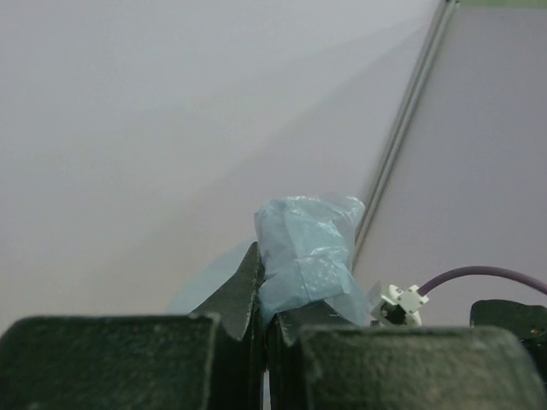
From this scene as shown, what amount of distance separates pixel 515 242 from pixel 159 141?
29.98 inches

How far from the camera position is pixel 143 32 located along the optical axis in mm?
574

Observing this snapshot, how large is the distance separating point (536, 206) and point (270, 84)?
59.9 cm

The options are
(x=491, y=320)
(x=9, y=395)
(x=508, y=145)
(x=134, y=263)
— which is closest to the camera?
(x=9, y=395)

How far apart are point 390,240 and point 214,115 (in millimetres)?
622

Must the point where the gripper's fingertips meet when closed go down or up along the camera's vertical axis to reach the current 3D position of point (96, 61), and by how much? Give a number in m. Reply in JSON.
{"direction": "up", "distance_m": 0.238}

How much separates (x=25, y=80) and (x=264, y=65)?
40.4 centimetres

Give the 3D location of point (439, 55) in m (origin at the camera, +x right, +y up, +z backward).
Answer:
(0.414, 0.372, -0.922)

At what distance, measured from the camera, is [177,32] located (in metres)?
0.602

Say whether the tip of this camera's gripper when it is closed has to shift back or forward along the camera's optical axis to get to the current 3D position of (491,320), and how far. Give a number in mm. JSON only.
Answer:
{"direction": "forward", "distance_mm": 166}

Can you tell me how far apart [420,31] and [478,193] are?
42.1 centimetres

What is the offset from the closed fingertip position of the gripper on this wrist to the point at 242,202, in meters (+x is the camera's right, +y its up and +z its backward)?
(-0.068, 0.026, -0.680)

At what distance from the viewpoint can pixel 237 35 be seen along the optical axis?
661mm

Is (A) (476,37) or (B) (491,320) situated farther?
(A) (476,37)

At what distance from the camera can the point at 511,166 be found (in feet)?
2.621

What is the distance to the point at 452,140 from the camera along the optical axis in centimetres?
90.0

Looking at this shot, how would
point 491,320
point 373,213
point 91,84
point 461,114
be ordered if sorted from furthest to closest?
point 373,213 → point 461,114 → point 91,84 → point 491,320

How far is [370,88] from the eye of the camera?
901 mm

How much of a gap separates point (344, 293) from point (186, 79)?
0.623 metres

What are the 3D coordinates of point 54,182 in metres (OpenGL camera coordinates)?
(-0.358, 0.037, -0.591)

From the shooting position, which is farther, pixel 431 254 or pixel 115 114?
pixel 431 254

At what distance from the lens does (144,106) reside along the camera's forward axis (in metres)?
0.622

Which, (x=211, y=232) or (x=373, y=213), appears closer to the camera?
(x=211, y=232)

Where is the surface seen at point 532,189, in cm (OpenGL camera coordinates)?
(53.6, 3.3, -76.7)

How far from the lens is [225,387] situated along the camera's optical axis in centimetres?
4.3

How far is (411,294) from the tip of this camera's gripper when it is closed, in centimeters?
23.9

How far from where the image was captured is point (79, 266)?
676 mm
